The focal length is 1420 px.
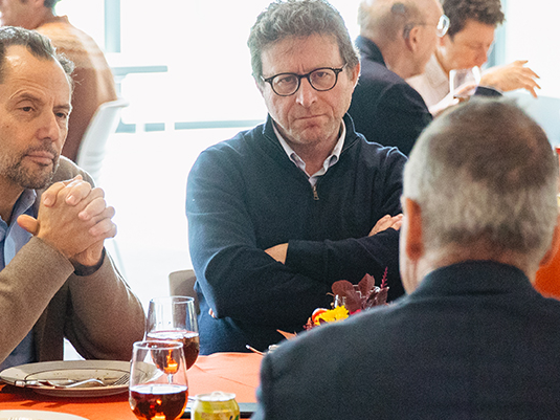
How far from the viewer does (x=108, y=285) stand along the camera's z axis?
295 cm

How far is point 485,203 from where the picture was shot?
5.03ft

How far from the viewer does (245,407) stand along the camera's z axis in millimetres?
2446

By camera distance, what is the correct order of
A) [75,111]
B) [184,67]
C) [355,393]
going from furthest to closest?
[184,67], [75,111], [355,393]

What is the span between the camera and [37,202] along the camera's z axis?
3.01 metres

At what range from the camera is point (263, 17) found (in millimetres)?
3382

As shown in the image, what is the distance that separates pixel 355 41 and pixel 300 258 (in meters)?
2.55

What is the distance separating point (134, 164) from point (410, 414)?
374 inches

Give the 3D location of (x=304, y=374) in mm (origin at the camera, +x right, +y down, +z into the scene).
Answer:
(25, 174, 1489)

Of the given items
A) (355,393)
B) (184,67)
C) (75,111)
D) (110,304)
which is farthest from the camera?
(184,67)

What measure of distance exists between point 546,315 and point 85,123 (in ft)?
14.4

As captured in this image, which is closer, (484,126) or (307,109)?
(484,126)

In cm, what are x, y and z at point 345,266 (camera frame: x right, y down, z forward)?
(15, 13, 320)

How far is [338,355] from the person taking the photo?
4.86 feet

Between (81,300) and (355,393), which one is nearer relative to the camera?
(355,393)

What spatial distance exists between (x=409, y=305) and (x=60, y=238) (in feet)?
4.36

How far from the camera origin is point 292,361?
1501 millimetres

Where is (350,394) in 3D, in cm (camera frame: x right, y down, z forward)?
(7, 19, 146)

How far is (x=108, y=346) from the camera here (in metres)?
3.00

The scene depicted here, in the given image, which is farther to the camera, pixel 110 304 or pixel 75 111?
pixel 75 111

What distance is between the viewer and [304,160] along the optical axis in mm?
3462

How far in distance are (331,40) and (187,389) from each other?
123 centimetres

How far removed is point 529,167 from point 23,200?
164 cm
